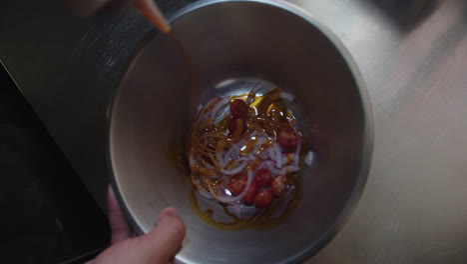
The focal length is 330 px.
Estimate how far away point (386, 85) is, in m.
0.32
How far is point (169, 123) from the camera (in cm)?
31.7
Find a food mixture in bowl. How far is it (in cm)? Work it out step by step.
Location: (246, 154)
Opposite edges: (240, 95), (253, 221)
Size in the image = √((253 − 240)² + (221 − 95)²) = 127 px
Actual size ≈ 13.0 cm
Distance = focal length × actual size / size in the image = 330 × 13.0 / 127 = 33.8 cm
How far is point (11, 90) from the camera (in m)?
0.34
